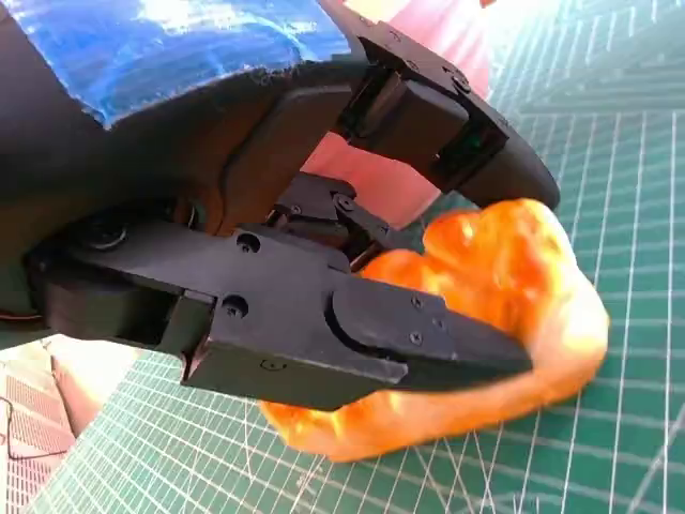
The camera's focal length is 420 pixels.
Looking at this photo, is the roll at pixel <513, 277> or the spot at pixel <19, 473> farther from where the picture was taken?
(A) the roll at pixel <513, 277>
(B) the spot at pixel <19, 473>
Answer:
(B)
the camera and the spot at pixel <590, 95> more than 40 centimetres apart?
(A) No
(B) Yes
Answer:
(A)
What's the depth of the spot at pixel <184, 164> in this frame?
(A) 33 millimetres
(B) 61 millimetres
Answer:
(B)
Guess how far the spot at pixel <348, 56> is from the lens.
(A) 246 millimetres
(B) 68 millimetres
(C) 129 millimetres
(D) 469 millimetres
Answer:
(B)
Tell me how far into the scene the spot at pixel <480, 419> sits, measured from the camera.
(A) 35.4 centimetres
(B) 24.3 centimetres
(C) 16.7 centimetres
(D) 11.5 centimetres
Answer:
(D)
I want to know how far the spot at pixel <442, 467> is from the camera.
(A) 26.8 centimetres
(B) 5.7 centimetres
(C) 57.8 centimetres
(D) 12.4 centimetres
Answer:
(D)
